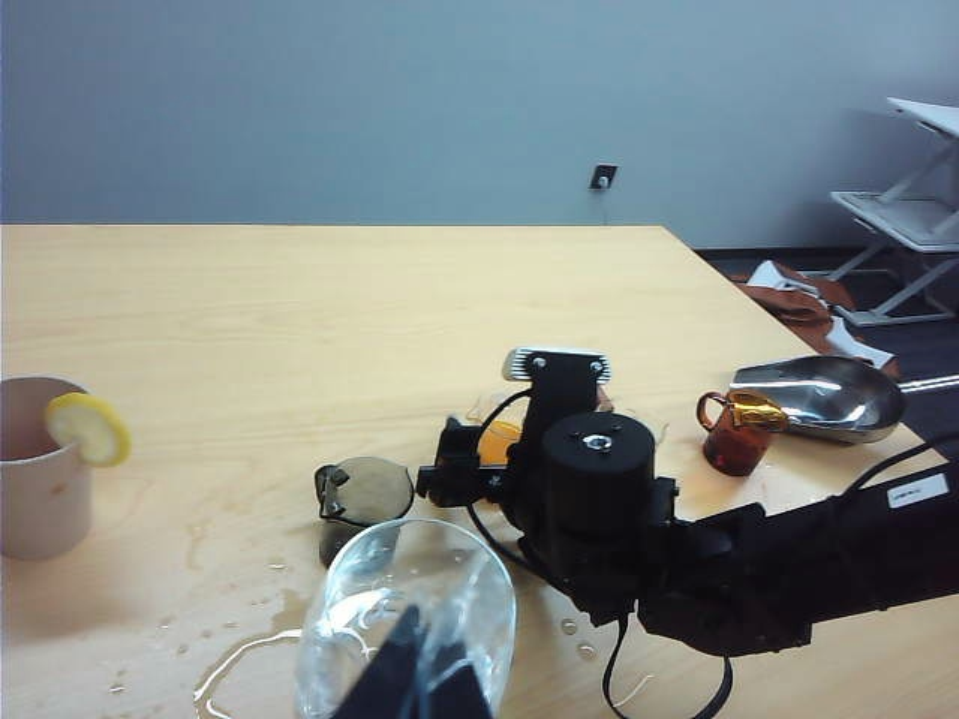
Could you tell me how long the lemon slice at (81, 418) is in the real world? Answer: 4.7 centimeters
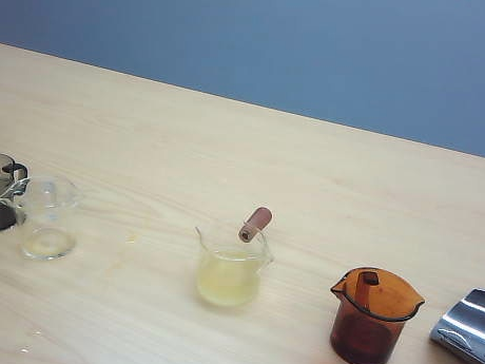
Could you tell me how long the emptied measuring cup at (379, 300) is in the real world? Answer: 7.8 centimeters
